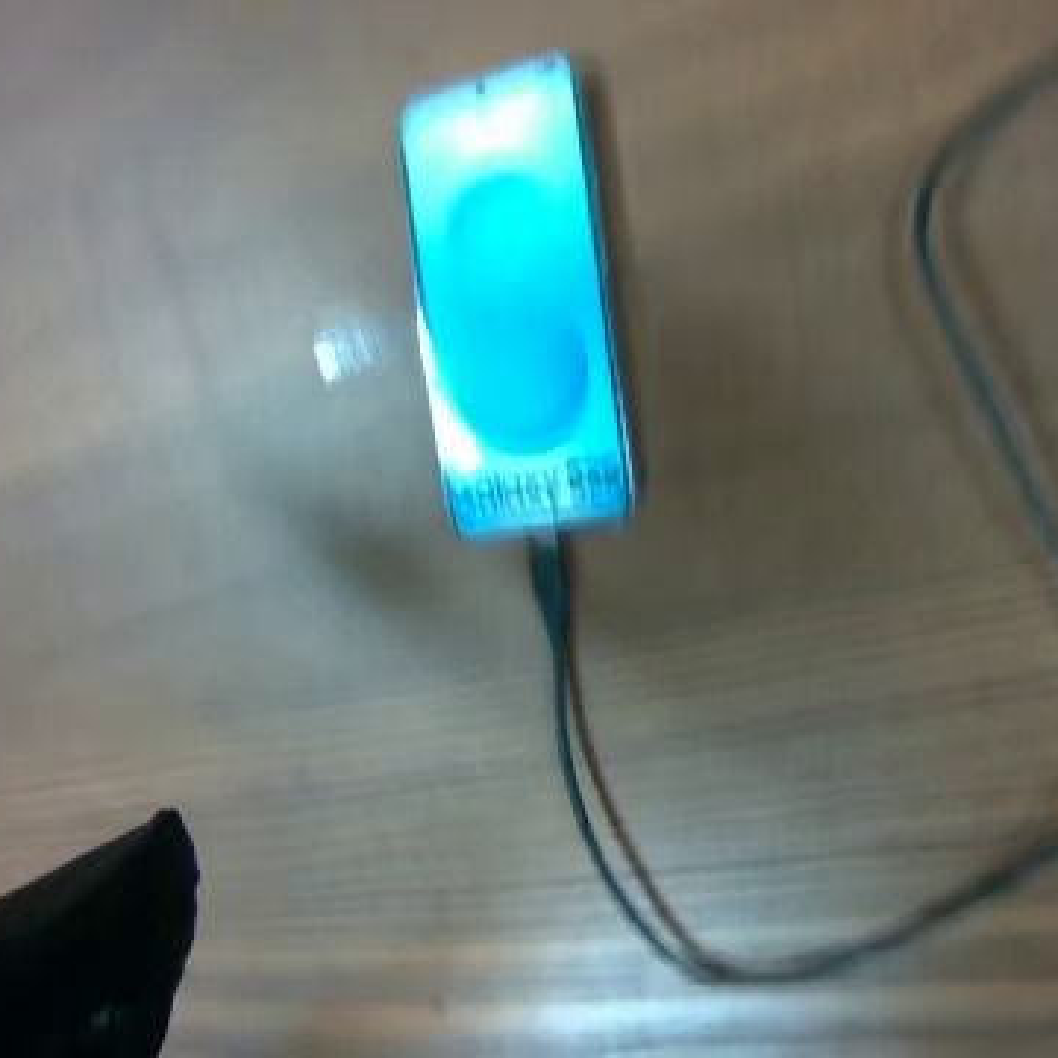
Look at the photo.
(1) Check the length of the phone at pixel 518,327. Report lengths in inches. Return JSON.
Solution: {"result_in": 6.0}
